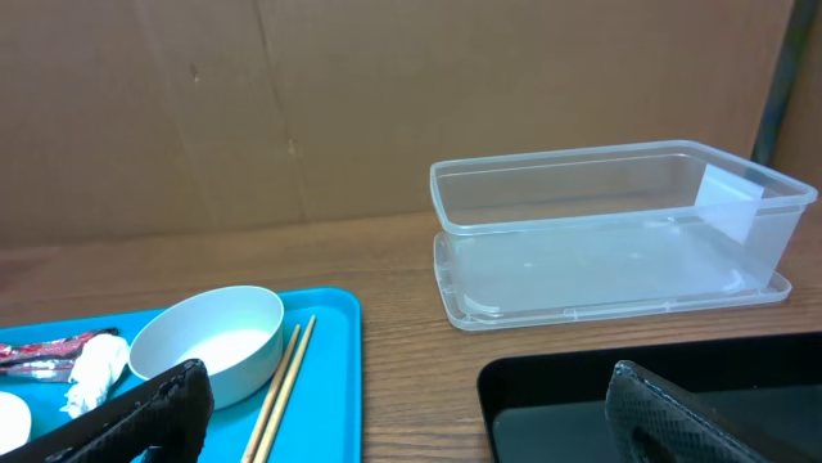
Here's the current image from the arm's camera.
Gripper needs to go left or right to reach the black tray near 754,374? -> Right!
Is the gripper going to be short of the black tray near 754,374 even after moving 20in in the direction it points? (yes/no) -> no
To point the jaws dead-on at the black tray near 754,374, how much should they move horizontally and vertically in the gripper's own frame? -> 9.8in right / 5.8in down
